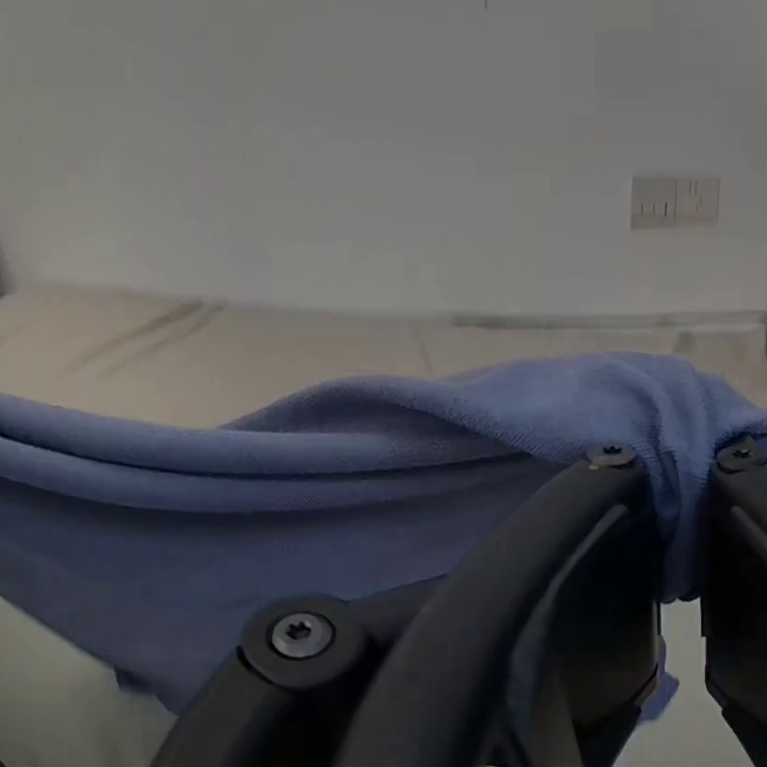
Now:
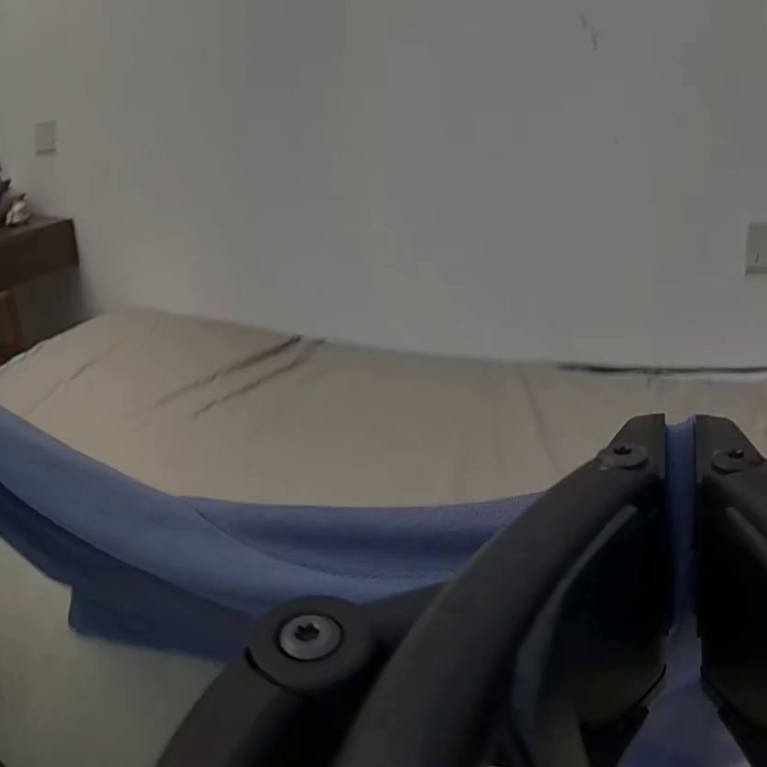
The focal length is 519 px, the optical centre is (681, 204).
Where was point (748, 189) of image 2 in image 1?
[632, 142]
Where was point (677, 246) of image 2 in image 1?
[563, 198]
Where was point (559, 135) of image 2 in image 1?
[448, 89]
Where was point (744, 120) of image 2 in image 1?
[628, 74]
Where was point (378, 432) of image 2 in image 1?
[273, 387]
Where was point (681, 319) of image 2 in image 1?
[568, 271]
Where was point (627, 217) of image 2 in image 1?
[513, 169]
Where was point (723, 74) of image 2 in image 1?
[609, 29]
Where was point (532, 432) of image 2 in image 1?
[422, 382]
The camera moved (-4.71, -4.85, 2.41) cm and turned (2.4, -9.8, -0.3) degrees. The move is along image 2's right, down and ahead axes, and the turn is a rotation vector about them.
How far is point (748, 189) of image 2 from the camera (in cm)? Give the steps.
Match in image 1: (632, 142)
Lens distortion: small
Corrected for the turn = (632, 142) rotated by (-2.4, 9.8, 0.3) degrees = (721, 164)
Disparity in x = 721 - 748 = -27 px
Pixels from centre = 721 - 681 = 40 px
Depth = (focal length * move right - pixels from centre * move ahead) / disparity = (519 * (-4.71) - 40 * 2.41) / (-27) = (-2444.49 - 96.4) / (-27) = -2540.89 / (-27) = 94.1 cm
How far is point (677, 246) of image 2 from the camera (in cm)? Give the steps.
Match in image 1: (563, 198)
Lens distortion: small
Corrected for the turn = (563, 198) rotated by (-2.4, 9.8, 0.3) degrees = (654, 219)
Disparity in y = 219 - 246 = -27 px
Pixels from centre = 219 - 204 = 15 px
Depth = (focal length * move down - pixels from centre * move ahead) / disparity = (519 * (-4.85) - 15 * 2.41) / (-27) = (-2517.15 - 36.15) / (-27) = -2553.3 / (-27) = 94.6 cm
